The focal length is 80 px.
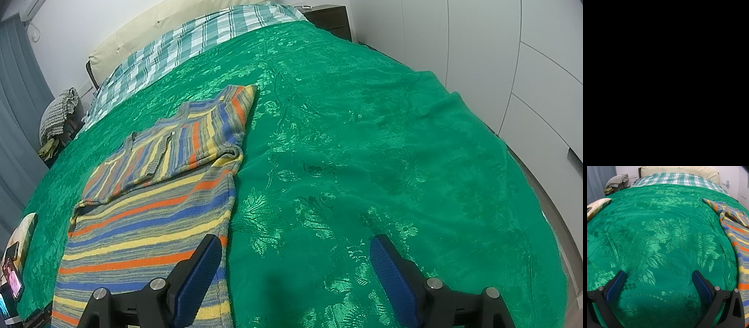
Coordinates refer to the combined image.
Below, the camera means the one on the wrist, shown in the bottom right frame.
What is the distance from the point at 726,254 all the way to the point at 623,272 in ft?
0.470

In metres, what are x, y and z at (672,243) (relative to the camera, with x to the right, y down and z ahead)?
(0.006, -0.005, 0.109)

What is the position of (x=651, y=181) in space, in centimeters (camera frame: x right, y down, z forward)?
(-21.0, -97.4, 86.2)

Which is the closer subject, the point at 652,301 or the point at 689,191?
the point at 652,301

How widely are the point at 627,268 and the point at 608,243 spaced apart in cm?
6.5

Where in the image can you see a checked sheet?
(679,178)

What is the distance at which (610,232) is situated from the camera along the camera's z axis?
12.2 centimetres

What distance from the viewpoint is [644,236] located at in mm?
115

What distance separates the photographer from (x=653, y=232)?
122 mm

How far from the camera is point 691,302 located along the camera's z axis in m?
0.063

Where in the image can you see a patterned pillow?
(592,207)

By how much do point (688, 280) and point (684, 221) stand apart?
4.22 inches

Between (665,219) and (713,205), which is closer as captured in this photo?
(665,219)

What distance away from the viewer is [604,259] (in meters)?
0.087

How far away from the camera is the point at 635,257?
0.307ft

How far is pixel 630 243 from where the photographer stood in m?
0.107

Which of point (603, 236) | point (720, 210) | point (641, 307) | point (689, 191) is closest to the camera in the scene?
point (641, 307)

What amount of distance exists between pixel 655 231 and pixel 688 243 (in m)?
0.055

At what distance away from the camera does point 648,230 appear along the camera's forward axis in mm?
124
